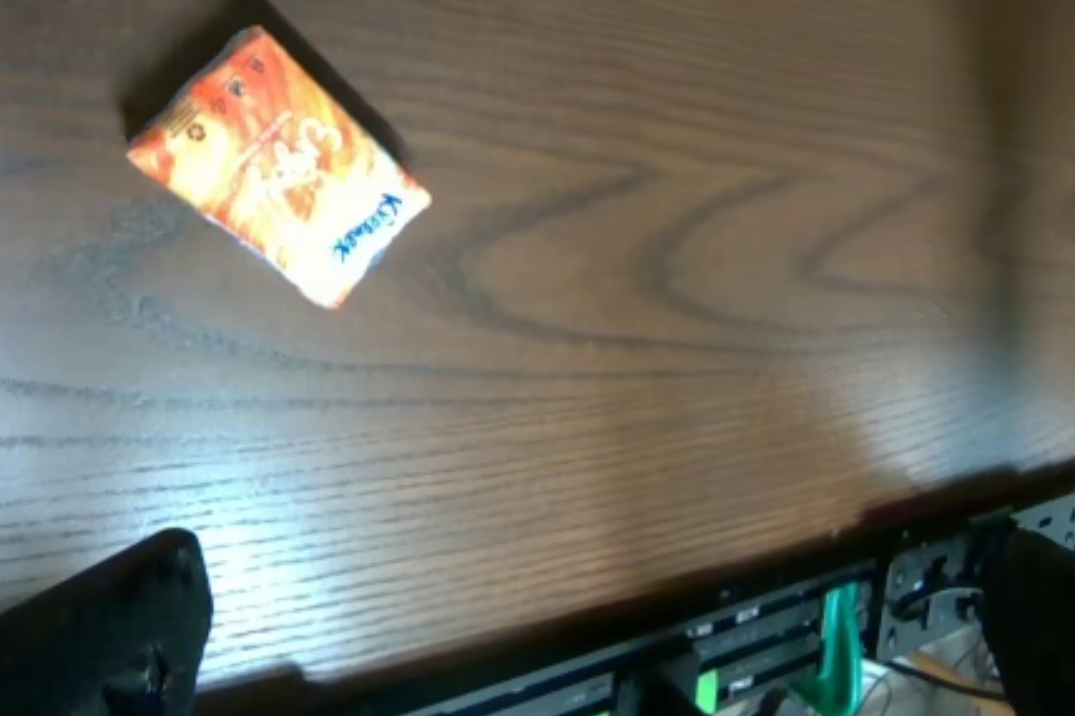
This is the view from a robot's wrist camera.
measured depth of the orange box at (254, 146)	23.3 cm
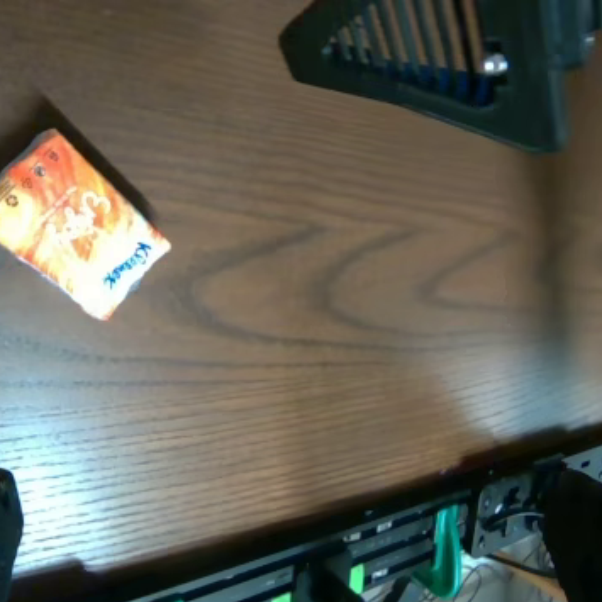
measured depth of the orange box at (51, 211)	23.2 cm
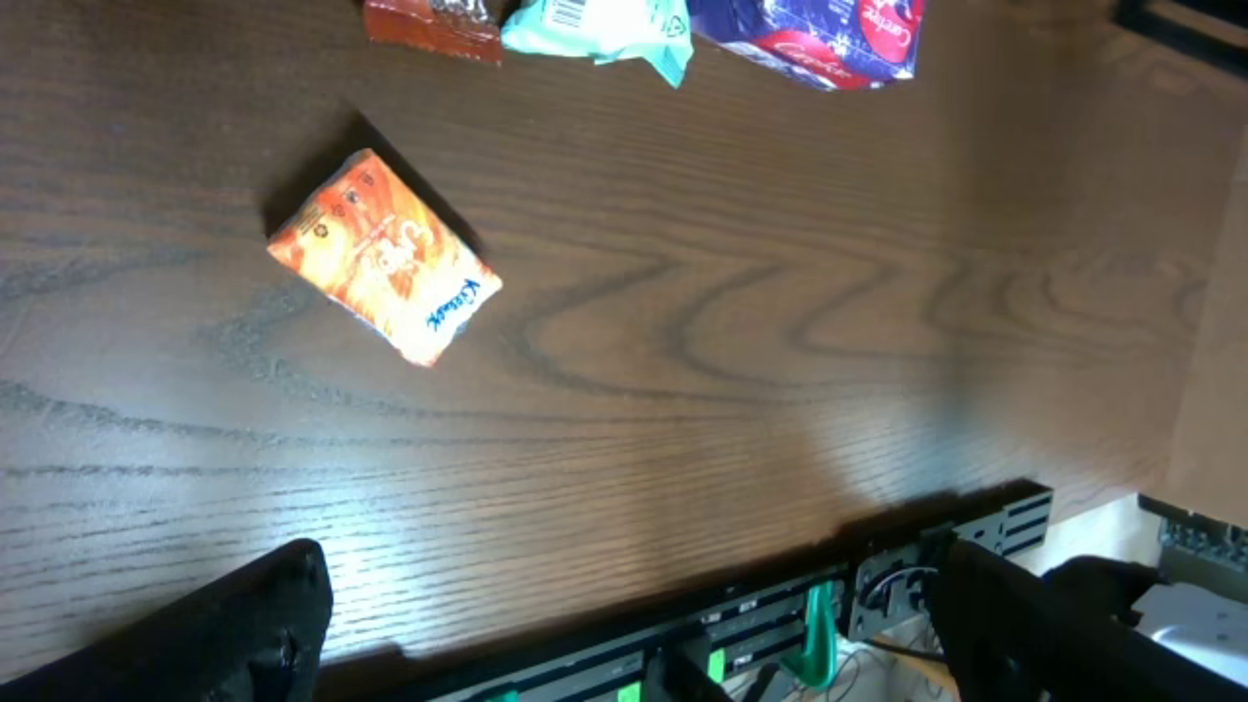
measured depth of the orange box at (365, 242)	23.3 cm
